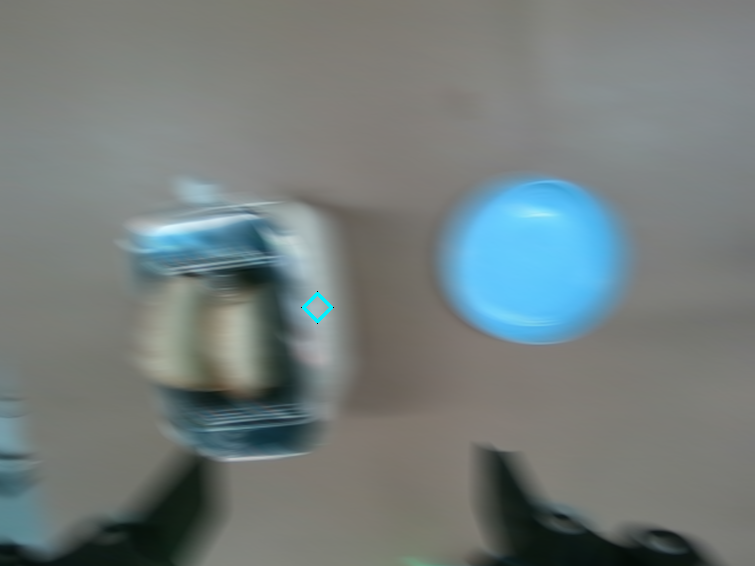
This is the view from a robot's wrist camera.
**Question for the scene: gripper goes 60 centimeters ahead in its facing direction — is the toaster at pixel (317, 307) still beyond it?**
no

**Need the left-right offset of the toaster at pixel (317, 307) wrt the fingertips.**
left 5.4 centimeters

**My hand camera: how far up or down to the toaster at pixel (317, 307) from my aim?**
up 1.7 centimeters

